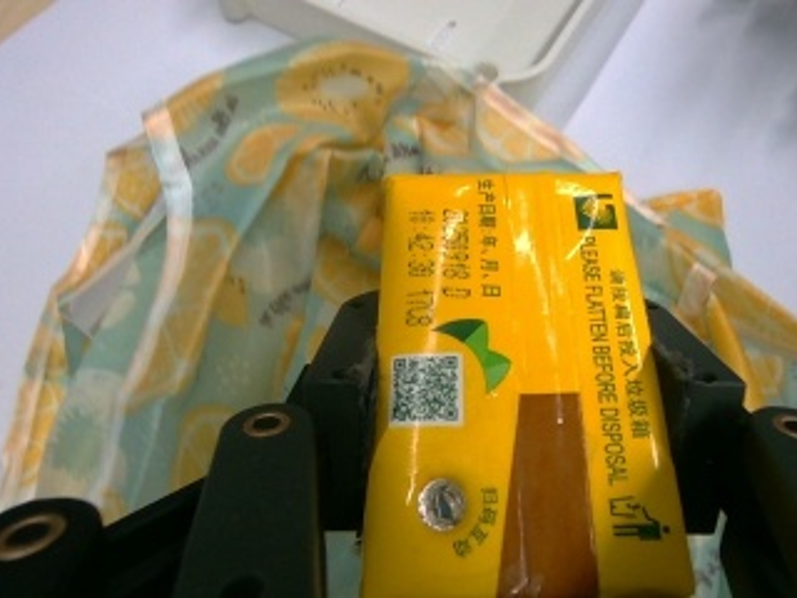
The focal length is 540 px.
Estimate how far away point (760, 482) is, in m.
0.064
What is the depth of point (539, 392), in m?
0.076
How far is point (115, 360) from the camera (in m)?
0.169
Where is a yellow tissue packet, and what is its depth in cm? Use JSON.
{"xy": [521, 494], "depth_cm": 7.0}
